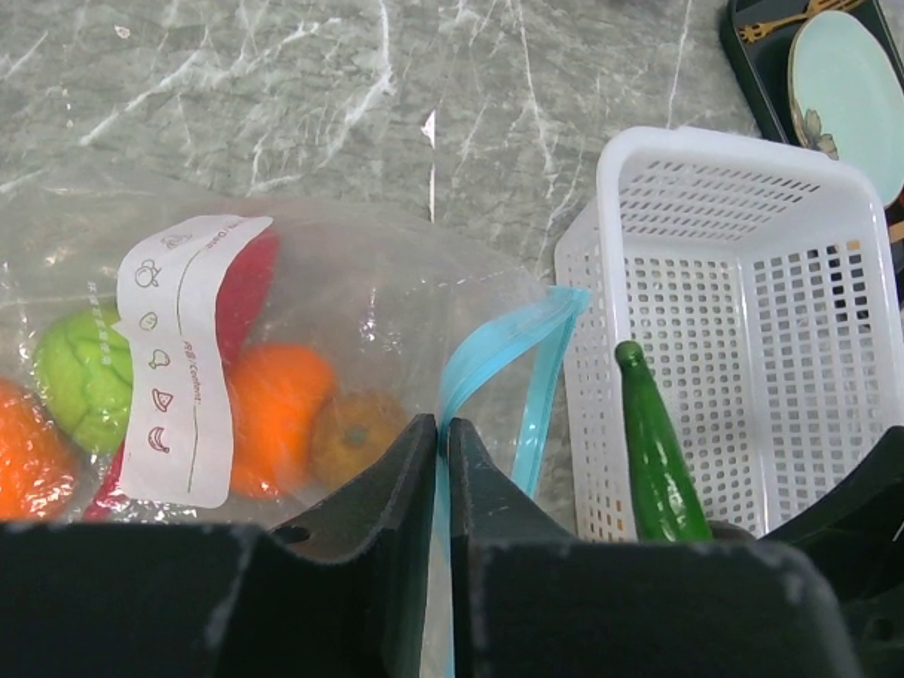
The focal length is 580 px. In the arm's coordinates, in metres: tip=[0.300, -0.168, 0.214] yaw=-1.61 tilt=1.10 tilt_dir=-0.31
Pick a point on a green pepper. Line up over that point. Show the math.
Green pepper: pixel (668, 512)
Where the gripper would land: (289, 437)
Error right in the picture ≈ 0.106 m
Error up in the picture ≈ -0.028 m
Picture right, in the arm's axes = (cos(yaw), sin(yaw)) = (cos(-1.61), sin(-1.61)) = (-0.039, -0.999)
Picture up, in the arm's axes = (-sin(yaw), cos(yaw)) = (0.999, -0.039)
Move = error right · picture right + error up · picture up = 0.106 · (-0.039, -0.999) + (-0.028) · (0.999, -0.039) = (-0.032, -0.105) m
Target = tip + move = (0.300, -0.168) + (-0.032, -0.105) = (0.268, -0.273) m
Distance to move = √((-0.032)² + (-0.105)²) = 0.110 m
Already lined up (within 0.02 m)? 0.110 ≥ 0.02, so no
